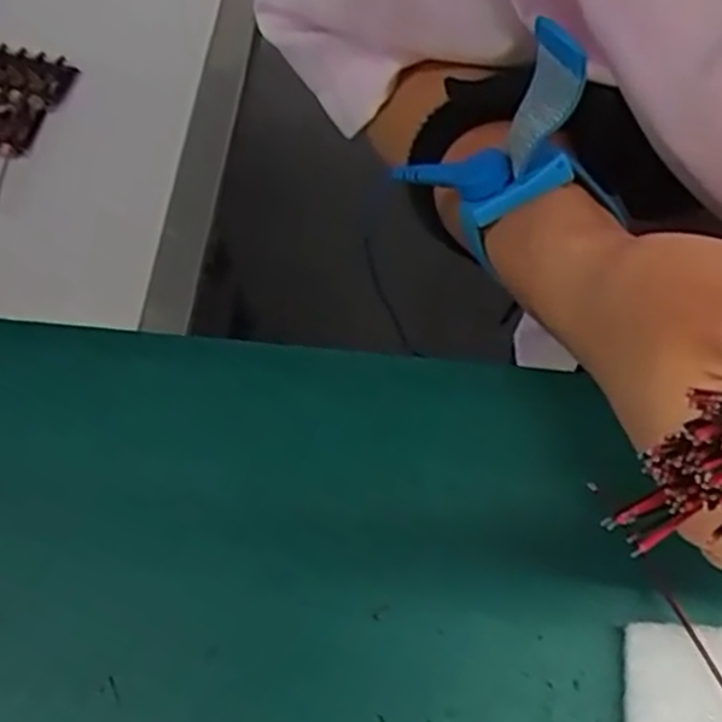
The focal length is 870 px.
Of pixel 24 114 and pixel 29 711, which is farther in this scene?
pixel 24 114

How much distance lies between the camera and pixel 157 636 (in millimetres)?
206

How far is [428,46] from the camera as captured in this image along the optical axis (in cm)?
31.4

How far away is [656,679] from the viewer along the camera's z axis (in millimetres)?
182

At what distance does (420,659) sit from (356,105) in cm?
22.7

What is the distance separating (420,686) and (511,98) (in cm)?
20.7

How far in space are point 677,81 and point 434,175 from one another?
2.85 inches

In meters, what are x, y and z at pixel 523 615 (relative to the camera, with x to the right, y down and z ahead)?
(0.039, 0.060, 0.201)

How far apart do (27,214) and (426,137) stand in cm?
42.5

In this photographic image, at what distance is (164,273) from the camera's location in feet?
1.81

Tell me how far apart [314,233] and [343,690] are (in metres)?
0.60

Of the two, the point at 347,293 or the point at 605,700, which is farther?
the point at 347,293

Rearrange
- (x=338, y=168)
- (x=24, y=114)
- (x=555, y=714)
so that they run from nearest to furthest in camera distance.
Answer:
(x=555, y=714) → (x=24, y=114) → (x=338, y=168)

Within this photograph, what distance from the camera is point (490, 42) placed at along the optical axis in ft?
1.00

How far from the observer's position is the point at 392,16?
0.31 m

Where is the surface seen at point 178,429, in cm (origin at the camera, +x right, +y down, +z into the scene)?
(-5.0, 1.9, 24.2)

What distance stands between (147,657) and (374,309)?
641 mm

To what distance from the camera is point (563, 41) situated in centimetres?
23.2

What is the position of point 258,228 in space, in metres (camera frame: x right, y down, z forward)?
(-0.079, -0.102, 0.698)

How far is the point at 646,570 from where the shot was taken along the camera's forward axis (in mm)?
203

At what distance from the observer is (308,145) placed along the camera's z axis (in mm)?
738

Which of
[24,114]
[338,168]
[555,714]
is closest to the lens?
[555,714]

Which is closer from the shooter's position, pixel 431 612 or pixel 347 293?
pixel 431 612
